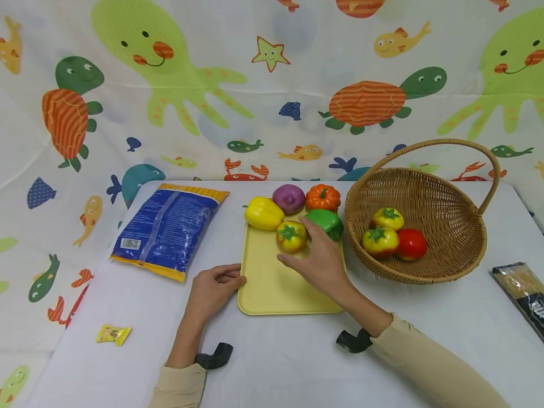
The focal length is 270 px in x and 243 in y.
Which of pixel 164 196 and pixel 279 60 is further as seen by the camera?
pixel 164 196

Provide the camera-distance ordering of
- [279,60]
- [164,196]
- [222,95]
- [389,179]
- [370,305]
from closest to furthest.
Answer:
[370,305] < [279,60] < [222,95] < [389,179] < [164,196]

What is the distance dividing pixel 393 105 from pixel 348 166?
0.204 metres

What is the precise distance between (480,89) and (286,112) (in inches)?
14.55

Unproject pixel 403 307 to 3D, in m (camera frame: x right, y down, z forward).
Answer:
(0.256, 0.224, 0.489)

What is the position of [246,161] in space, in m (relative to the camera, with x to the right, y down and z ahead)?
(-0.062, -0.120, 0.691)

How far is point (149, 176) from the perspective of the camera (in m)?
0.771

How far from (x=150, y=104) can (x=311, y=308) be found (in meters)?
0.554

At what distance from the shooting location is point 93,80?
53.5 centimetres

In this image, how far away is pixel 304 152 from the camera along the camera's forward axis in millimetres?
634

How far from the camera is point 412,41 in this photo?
0.400 m

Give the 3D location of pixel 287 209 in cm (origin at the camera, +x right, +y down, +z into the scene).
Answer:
(3.8, 1.4, 62.1)

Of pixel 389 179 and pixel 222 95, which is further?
pixel 389 179

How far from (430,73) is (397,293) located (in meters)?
0.463

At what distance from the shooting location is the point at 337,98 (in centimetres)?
49.5

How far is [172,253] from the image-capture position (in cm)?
58.6

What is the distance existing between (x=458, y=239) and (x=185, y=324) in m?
0.548

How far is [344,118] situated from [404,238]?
0.306 m

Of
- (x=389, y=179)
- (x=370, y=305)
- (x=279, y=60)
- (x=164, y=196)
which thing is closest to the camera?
(x=370, y=305)

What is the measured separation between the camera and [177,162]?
728 mm

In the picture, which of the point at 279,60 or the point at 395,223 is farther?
the point at 395,223

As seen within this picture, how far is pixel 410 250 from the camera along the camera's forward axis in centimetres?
51.0

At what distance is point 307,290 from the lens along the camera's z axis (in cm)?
54.0
